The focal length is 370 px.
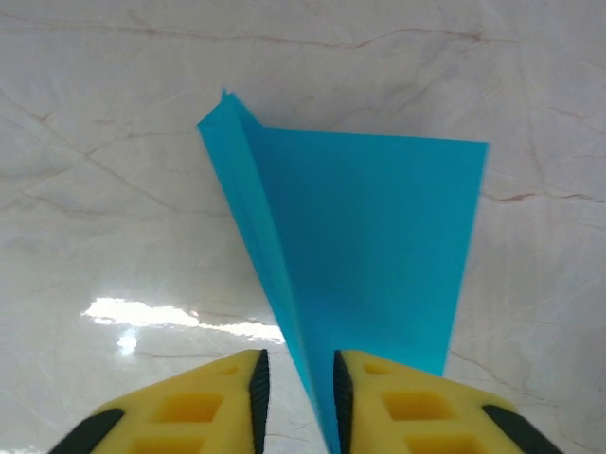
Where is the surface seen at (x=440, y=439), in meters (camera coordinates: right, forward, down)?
(0.022, 0.057, 0.033)

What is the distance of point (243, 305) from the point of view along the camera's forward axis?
0.123 m

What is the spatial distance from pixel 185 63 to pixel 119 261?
0.205ft

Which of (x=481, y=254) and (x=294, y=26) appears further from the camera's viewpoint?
(x=481, y=254)

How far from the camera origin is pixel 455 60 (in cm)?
11.4

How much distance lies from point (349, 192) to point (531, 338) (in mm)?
94

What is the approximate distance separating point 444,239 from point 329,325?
0.047 meters

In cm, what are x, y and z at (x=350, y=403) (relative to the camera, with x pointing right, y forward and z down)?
(1.1, 7.4, 3.5)

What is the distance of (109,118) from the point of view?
106 mm

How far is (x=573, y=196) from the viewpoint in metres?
0.129

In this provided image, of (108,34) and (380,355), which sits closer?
(108,34)

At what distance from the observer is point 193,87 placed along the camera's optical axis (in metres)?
0.107

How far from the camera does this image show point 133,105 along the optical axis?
106 millimetres

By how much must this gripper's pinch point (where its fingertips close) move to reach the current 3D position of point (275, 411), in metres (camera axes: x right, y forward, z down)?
(-0.009, 0.040, 0.031)

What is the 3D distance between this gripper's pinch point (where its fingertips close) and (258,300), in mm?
35

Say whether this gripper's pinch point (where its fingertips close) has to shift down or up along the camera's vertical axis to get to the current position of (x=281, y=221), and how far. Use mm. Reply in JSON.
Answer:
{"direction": "up", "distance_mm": 37}

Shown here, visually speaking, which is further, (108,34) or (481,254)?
(481,254)

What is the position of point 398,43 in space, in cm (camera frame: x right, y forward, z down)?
(3.0, 11.1, -5.6)

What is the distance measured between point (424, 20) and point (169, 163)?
88 mm

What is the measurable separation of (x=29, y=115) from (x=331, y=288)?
101mm

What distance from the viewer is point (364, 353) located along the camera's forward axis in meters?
0.085

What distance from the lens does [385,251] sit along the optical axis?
11.9 centimetres

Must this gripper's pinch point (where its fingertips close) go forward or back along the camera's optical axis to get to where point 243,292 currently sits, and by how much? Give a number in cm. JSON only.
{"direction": "forward", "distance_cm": 2.9}

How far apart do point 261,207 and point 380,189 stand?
0.120 feet

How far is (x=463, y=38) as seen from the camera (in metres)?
0.113
